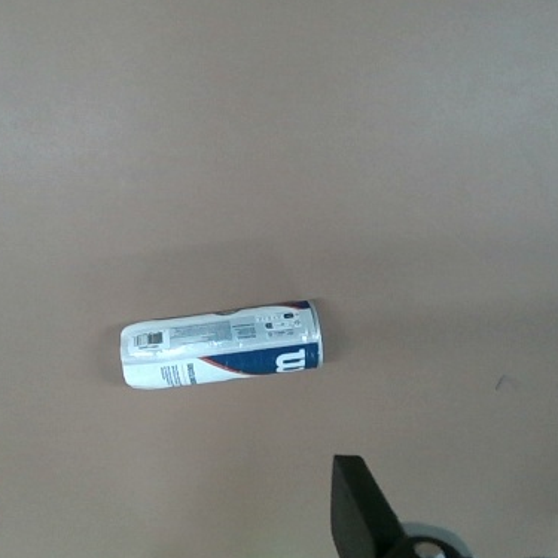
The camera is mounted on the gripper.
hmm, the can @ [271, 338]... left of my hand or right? right
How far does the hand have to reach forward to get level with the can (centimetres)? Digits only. 42.5
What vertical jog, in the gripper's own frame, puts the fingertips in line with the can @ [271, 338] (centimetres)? down: 4.4
